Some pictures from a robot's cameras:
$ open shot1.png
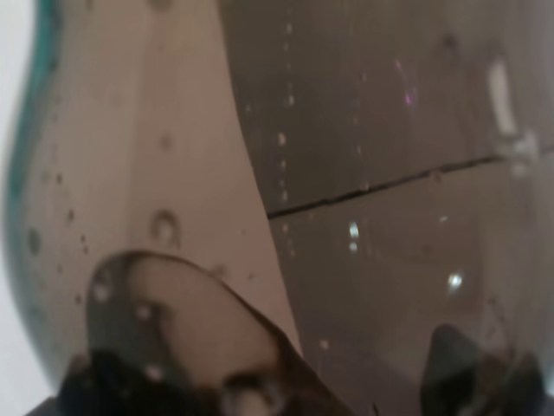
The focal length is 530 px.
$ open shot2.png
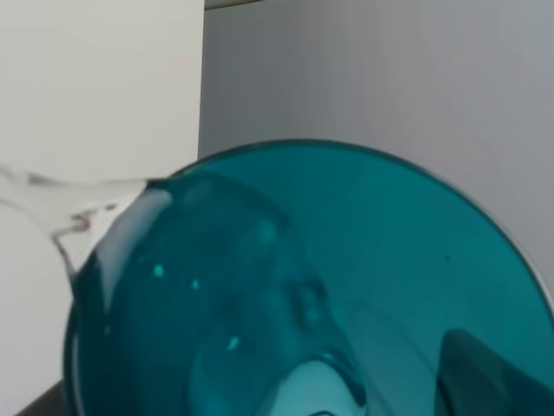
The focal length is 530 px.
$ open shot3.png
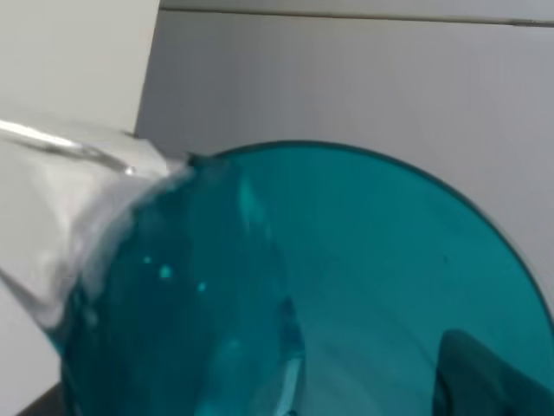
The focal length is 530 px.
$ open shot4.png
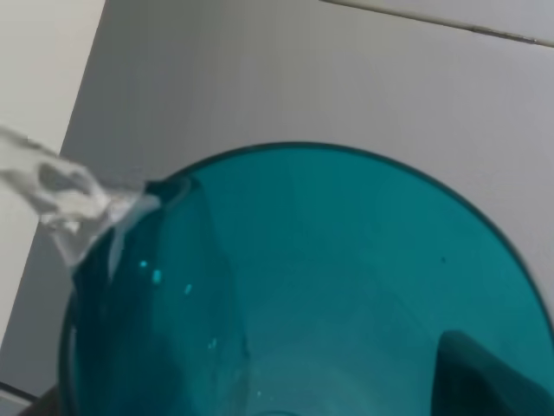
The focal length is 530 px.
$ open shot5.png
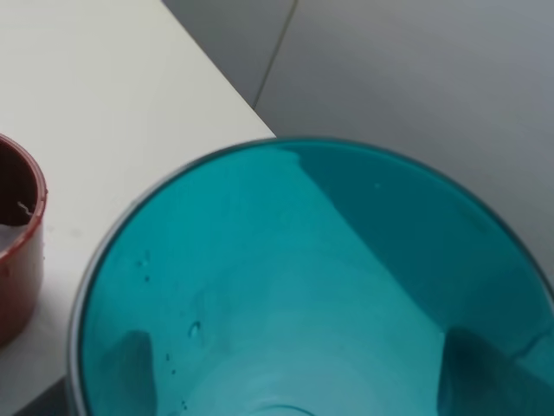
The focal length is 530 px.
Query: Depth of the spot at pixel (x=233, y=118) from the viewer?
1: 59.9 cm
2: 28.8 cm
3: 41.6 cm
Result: 3
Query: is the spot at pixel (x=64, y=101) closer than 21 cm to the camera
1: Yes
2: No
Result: 2
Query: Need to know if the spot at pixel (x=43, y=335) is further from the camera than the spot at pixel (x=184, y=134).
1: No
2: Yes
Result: 1
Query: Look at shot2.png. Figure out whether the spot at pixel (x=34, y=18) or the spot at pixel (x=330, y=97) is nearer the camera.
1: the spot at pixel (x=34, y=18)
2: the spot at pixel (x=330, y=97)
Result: 1
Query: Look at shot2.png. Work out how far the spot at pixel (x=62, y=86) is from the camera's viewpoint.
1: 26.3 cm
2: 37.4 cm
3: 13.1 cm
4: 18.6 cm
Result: 1
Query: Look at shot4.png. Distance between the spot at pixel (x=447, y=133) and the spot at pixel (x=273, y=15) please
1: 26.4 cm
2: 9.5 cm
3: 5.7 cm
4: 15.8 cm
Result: 4
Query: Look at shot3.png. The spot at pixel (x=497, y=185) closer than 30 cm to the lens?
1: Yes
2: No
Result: 2
